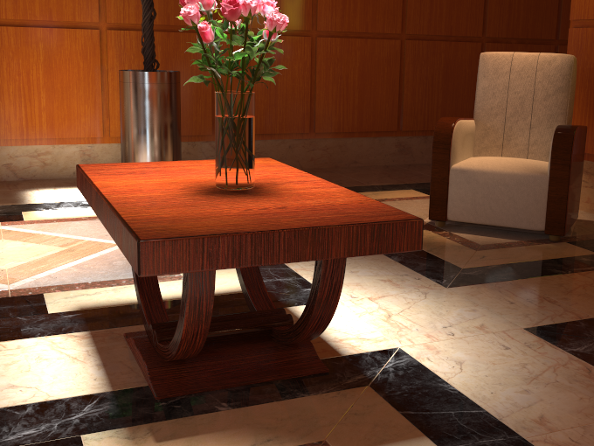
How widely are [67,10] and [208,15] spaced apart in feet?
11.5

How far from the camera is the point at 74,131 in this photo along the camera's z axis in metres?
5.53

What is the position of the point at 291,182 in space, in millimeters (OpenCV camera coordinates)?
(-17, -130, 2474)

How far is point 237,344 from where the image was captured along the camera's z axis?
2.43m

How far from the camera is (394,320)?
279 centimetres

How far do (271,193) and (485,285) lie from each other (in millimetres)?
1327

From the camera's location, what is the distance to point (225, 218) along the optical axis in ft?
6.37

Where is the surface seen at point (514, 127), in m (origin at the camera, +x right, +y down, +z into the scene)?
(1.24, -0.54, 4.33)

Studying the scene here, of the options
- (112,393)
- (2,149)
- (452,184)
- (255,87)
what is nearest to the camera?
(112,393)

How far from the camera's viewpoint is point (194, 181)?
2457mm

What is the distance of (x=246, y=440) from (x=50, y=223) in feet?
8.63

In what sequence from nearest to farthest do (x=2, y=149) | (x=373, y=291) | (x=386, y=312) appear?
(x=386, y=312) → (x=373, y=291) → (x=2, y=149)

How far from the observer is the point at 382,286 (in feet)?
10.5

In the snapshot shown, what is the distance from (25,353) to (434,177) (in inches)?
95.8

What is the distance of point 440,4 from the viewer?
20.9 ft

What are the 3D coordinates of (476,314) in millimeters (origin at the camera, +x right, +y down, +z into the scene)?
(670, 341, 2866)

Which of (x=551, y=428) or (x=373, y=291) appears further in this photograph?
(x=373, y=291)

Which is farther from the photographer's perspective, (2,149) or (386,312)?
(2,149)

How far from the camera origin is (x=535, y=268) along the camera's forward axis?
3475mm

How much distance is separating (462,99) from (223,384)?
4.96 metres

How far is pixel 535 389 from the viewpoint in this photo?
2.23m

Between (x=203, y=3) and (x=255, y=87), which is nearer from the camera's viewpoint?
(x=203, y=3)

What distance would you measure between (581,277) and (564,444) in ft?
5.17
